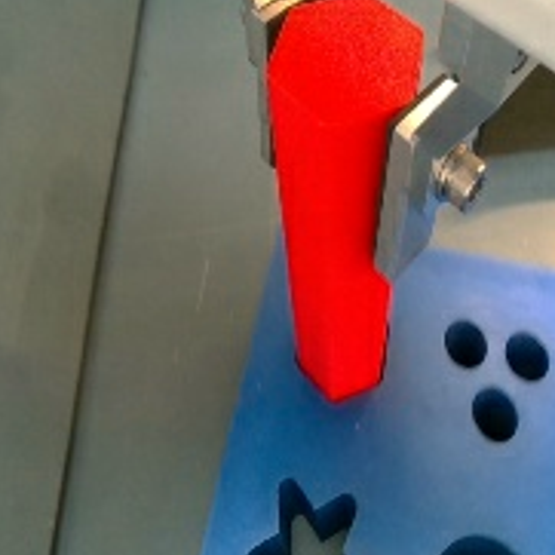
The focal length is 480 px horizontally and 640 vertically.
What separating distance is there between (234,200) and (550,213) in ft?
0.668

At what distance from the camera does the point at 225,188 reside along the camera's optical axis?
331 millimetres

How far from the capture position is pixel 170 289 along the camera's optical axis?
0.302m

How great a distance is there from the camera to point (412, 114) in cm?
10.7

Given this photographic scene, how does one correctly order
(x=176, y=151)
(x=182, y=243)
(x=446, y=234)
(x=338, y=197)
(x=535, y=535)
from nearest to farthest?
(x=338, y=197)
(x=535, y=535)
(x=446, y=234)
(x=182, y=243)
(x=176, y=151)

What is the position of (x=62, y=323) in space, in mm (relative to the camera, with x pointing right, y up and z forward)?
(-121, -20, 279)

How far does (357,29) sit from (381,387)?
117mm

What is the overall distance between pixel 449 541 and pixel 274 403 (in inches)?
3.20

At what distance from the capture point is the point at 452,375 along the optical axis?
0.200 meters

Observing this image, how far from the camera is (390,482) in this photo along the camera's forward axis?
0.612 ft

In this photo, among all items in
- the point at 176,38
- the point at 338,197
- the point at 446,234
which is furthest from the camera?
the point at 176,38

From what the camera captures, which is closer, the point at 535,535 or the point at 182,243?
the point at 535,535

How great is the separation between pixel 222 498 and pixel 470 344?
121mm

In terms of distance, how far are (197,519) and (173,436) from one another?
1.45 inches

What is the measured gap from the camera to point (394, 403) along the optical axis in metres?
0.199

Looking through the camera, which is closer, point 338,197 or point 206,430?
point 338,197

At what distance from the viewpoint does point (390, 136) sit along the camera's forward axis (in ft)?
0.367

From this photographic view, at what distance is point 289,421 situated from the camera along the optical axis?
8.02 inches

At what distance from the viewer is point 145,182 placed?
342mm

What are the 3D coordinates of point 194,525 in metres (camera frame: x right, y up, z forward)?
(-0.041, -0.093, 0.240)

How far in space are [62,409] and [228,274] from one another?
10.8cm

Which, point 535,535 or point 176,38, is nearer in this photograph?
point 535,535

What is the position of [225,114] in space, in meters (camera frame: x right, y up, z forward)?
(-0.038, 0.091, 0.362)
